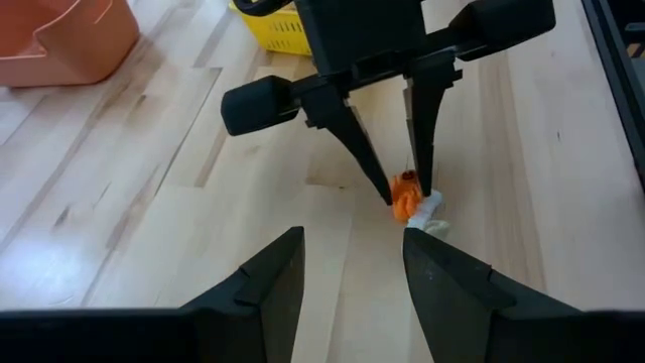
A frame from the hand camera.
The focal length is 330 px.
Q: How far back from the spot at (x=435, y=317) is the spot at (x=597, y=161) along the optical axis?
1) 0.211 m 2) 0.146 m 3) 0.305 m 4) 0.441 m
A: 2)
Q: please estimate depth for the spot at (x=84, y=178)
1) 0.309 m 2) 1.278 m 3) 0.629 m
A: 1)
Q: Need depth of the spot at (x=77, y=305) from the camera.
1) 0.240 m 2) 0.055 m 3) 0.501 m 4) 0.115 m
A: 1)
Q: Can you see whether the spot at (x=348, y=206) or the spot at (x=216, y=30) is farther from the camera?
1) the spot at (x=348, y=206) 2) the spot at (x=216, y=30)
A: 2)
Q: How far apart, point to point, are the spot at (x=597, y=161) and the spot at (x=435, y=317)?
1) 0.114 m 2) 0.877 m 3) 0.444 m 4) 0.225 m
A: 4)
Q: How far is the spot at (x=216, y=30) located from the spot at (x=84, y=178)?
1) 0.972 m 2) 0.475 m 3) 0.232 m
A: 3)
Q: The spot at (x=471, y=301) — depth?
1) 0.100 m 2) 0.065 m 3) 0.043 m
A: 2)
